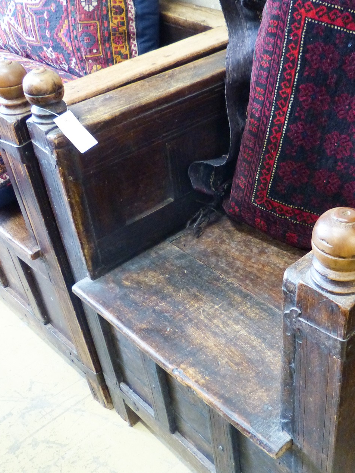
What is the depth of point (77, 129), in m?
0.933
